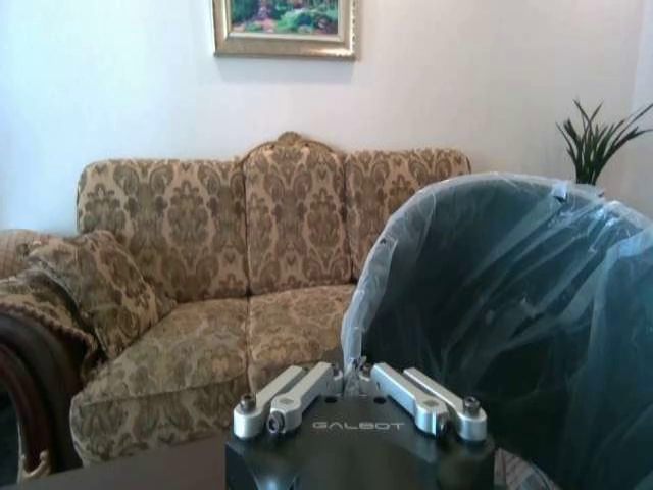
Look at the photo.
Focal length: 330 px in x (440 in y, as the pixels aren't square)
What's the z-distance of the bin at pixel <510, 316> from the camera?
Answer:
It's roughly 25 centimeters from the lens.
What's the z-distance of point <532, 386> from the camera?
Answer:
It's roughly 26 centimeters from the lens.
What's the z-distance of point <625, 468> from the camera?
Answer:
It's roughly 23 centimeters from the lens.
What's the z-distance of point <405, 54> from the camera?
Answer:
It's roughly 209 centimeters from the lens.
What's the z-distance of point <542, 222> from the camera?
Answer:
It's roughly 23 centimeters from the lens.
What's the z-distance of point <129, 121> from the camera?
Answer:
It's roughly 179 centimeters from the lens.
Ranking point <60, 454> and point <130, 256> by distance from the camera, which comes out farther?
Answer:
Probably point <130, 256>.
Estimate the real-world distance between point <130, 256> and point <542, 222>.
Answer:
159 centimeters or so.
